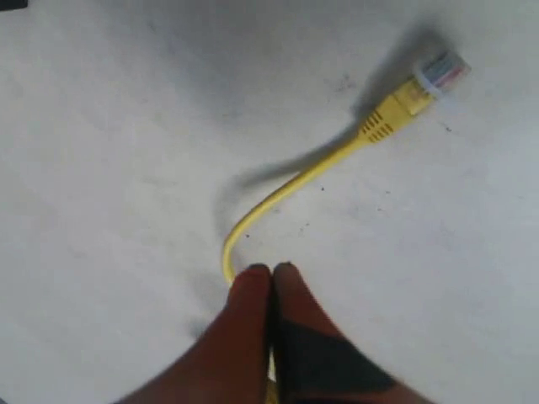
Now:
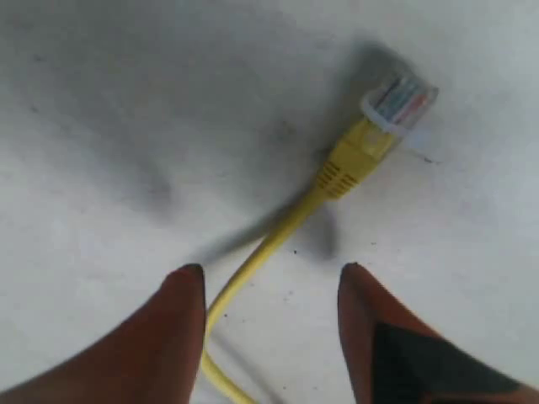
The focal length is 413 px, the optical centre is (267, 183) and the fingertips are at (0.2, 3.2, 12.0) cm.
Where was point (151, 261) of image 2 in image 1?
[201, 175]
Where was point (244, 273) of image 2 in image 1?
[272, 200]
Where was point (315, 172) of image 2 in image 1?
[358, 121]
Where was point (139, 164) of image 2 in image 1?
[222, 91]
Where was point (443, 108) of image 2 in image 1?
[470, 86]
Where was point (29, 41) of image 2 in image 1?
out of view
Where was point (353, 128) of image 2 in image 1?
[401, 86]
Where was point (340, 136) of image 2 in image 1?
[388, 92]
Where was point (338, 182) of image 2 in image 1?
[377, 129]
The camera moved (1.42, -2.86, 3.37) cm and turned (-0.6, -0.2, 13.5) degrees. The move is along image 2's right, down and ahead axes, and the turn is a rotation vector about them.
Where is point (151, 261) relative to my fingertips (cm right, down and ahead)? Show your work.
Match in image 1: (201, 175)
Lens distortion: small
With the camera's turn undone = (201, 175) rotated by (0.6, 0.2, -13.5) degrees = (202, 186)
Shift in y = 186 - 261 = -75 px
Pixels from centre = 186 - 183 = 3 px
Depth = (focal length · move down - pixels from centre · move ahead) / shift = (413 · (-2.86) - 3 · 3.37) / (-75) = (-1181.18 - 10.11) / (-75) = -1191.29 / (-75) = 15.9 cm
Right of the camera = (x - centre x) · depth / focal length = (151 - 267) · 15.9 / 413 = -4.5 cm
Down from the camera = (y - centre y) · depth / focal length = (261 - 183) · 15.9 / 413 = 3.0 cm
Offset = (right, down, depth) - fingertips = (-4.5, 3.0, 15.9) - (0.2, 3.2, 12.0) = (-4.7, -0.2, 3.9) cm
If I closed now, would that point be between the fingertips? no
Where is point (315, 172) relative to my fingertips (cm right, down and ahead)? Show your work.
Match in image 1: (358, 121)
Lens distortion: small
With the camera's turn undone = (358, 121) rotated by (0.6, 0.2, -13.5) degrees = (342, 97)
Shift in y = 97 - 172 = -75 px
Pixels from centre = 97 - 183 = -86 px
Depth = (focal length · move down - pixels from centre · move ahead) / shift = (413 · (-2.86) - (-86) · 3.37) / (-75) = (-1181.18 - (-289.82)) / (-75) = -891.36 / (-75) = 11.9 cm
Right of the camera = (x - centre x) · depth / focal length = (315 - 267) · 11.9 / 413 = 1.4 cm
Down from the camera = (y - centre y) · depth / focal length = (172 - 183) · 11.9 / 413 = -0.3 cm
Offset = (right, down, depth) - fingertips = (1.4, -0.3, 11.9) - (0.2, 3.2, 12.0) = (1.2, -3.5, -0.1) cm
If I closed now, would that point be between the fingertips? no
